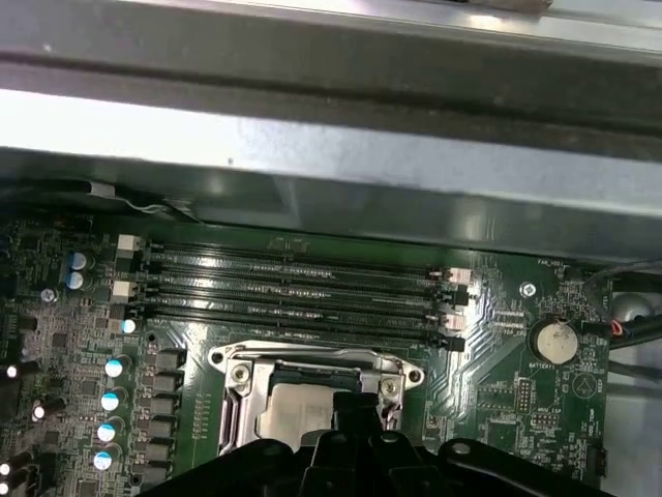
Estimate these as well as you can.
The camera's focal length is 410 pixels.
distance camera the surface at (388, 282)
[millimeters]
Depth: 196 millimeters.
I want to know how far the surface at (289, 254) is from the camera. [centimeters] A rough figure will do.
20 centimeters, roughly.
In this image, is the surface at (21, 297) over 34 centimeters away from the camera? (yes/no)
No
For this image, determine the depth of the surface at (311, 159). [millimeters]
I'd estimate 49 millimeters.
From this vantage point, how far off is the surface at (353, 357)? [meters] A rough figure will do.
The surface at (353, 357) sits about 0.19 meters away.
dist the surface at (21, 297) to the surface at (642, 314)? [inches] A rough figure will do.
It comes to 12 inches.
